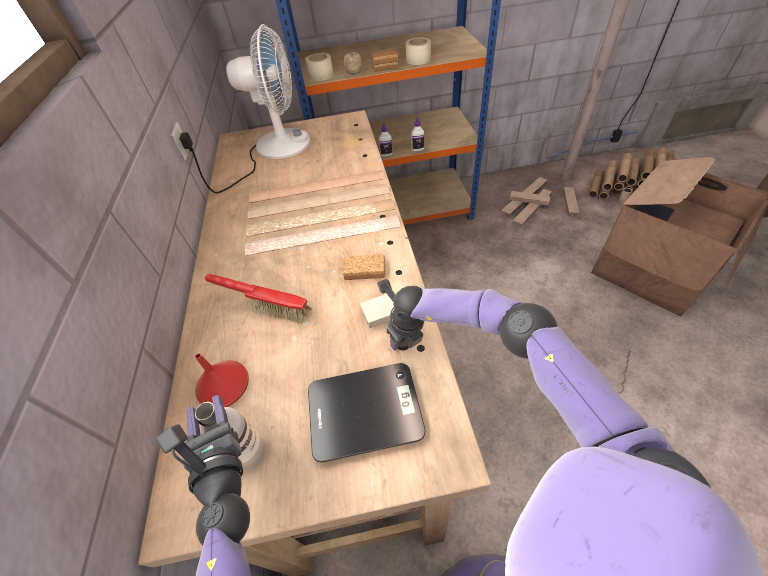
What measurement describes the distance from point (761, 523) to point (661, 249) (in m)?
1.053

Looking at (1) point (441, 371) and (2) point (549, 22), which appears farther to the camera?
(2) point (549, 22)

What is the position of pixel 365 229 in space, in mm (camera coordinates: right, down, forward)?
(-55, -173, 1149)

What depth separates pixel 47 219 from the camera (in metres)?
0.609

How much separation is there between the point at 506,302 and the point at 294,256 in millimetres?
688

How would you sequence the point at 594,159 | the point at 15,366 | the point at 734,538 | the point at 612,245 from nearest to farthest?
the point at 734,538, the point at 15,366, the point at 612,245, the point at 594,159

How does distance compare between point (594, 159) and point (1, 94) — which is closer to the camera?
point (1, 94)

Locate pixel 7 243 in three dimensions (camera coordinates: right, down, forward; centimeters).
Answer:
(-51.3, -6.1, 53.0)

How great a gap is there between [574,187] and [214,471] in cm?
272.2

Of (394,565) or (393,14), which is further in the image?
(393,14)

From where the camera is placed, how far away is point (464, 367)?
1809mm

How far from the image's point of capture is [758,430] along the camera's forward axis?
5.017ft

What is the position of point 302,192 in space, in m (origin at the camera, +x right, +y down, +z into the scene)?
(-0.273, -0.320, 1.301)

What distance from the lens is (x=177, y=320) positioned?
3.156ft

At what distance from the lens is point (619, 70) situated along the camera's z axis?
239.0 cm

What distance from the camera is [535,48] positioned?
86.69 inches

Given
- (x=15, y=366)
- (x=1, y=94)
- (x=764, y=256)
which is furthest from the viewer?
(x=764, y=256)

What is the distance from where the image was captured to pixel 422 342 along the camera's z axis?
890mm

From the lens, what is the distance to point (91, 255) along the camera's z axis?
2.278ft

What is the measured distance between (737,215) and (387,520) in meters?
2.118

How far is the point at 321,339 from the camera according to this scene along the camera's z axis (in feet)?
3.011

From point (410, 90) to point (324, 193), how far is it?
1.312 metres

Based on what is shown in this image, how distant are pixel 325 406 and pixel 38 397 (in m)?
0.447
